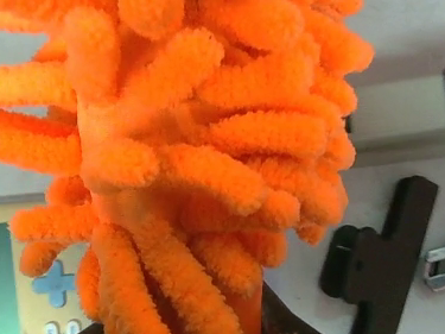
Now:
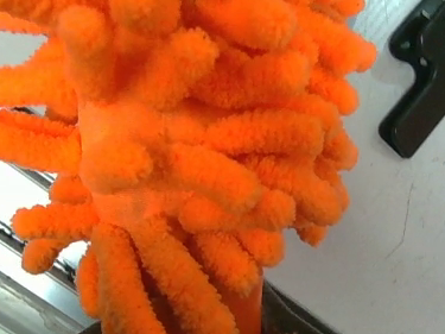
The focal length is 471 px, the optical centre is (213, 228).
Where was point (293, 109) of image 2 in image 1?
moved
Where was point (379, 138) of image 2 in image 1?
out of view
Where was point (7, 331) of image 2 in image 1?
out of view
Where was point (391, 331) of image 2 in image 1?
out of view
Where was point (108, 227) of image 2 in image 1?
moved
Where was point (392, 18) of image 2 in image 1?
[314, 262]
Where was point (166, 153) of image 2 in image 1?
moved
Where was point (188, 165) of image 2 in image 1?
moved
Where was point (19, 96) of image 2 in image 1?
moved
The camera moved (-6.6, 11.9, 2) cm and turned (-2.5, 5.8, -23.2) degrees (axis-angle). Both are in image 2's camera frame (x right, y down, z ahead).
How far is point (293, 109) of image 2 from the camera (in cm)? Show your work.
In image 1: it moved, so can't triangulate
Depth ≈ 8.1 cm
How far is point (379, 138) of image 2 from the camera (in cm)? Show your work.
In image 1: out of view, so can't triangulate
Depth ≈ 22.3 cm
